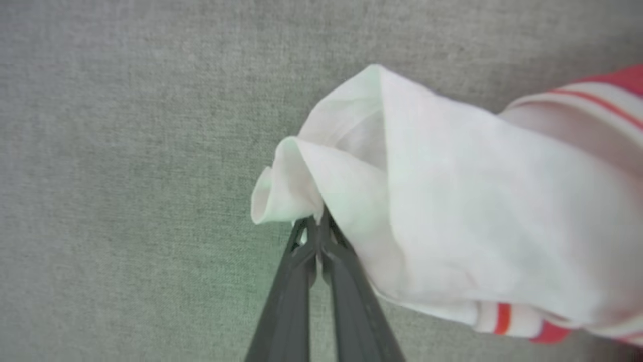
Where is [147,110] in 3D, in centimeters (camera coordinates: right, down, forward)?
(-7.1, -2.6, 10.0)

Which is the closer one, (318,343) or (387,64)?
(387,64)

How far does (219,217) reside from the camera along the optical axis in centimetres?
10.3

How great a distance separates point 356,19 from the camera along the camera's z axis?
90 mm

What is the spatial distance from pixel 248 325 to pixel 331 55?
122 mm

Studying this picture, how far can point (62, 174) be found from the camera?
0.11 meters

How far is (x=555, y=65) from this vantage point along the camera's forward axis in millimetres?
86

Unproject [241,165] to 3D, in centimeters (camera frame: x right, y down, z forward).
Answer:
(-3.2, -0.3, 10.0)

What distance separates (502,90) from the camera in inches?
3.50

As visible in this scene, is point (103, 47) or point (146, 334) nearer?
point (103, 47)

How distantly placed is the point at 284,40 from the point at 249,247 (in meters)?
0.08

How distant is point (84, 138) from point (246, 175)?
75mm

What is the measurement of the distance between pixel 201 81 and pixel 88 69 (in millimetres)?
53

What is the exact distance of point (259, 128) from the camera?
0.10 meters

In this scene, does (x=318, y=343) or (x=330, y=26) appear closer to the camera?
(x=330, y=26)

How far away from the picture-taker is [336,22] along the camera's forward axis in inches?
3.56

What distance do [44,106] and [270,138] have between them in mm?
107

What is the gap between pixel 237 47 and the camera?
94 mm

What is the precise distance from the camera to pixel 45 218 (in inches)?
4.42

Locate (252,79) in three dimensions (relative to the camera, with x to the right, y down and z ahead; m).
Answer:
(-0.026, -0.036, 0.095)

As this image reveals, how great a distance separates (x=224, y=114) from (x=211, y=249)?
58 millimetres
